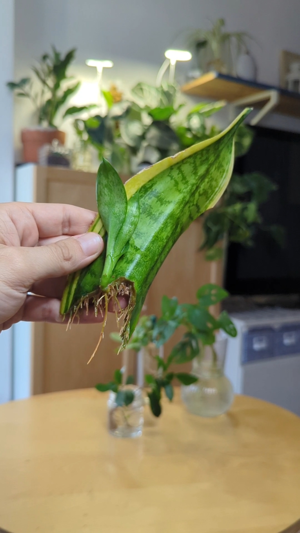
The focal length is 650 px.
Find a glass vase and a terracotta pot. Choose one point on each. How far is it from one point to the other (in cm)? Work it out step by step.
Glass vase: at (209, 382), depth ≈ 134.2 cm
Terracotta pot: at (38, 141), depth ≈ 212.2 cm
Offset in the image plane ≈ 80.6 cm
Depth offset = 212.2 - 134.2 = 78.0 cm
Distance = sqrt(offset in the image plane^2 + depth offset^2) = sqrt(80.6^2 + 78.0^2) = 112.2 cm
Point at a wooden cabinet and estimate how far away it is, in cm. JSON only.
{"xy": [76, 345], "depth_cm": 201.8}
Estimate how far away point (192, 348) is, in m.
1.29
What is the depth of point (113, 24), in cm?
242.4
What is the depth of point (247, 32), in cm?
279.6
